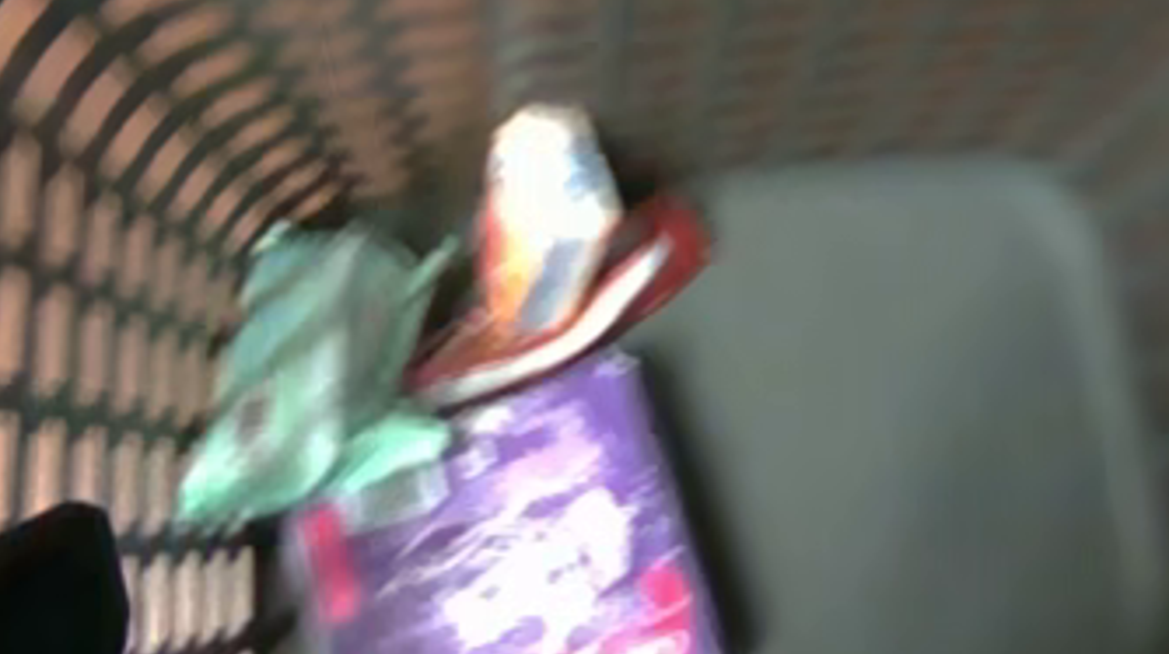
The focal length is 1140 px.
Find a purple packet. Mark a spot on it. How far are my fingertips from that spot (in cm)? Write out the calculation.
Where the fingertips would meet: pixel (653, 572), depth ≈ 9.5 cm
Purple packet: pixel (509, 627), depth ≈ 37.7 cm
Forward = object depth - fingertip depth = 37.7 - 9.5 = 28.2 cm
Right of the fingertips ≈ -5.1 cm
Down from the fingertips ≈ 11.8 cm
Distance = sqrt(forward^2 + right^2 + down^2) = sqrt(28.2^2 + (-5.1)^2 + 11.8^2) = 31.0 cm
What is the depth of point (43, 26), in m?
0.29
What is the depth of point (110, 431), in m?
0.33
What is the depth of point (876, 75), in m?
0.42
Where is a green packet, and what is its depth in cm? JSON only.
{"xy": [316, 424], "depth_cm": 36.6}
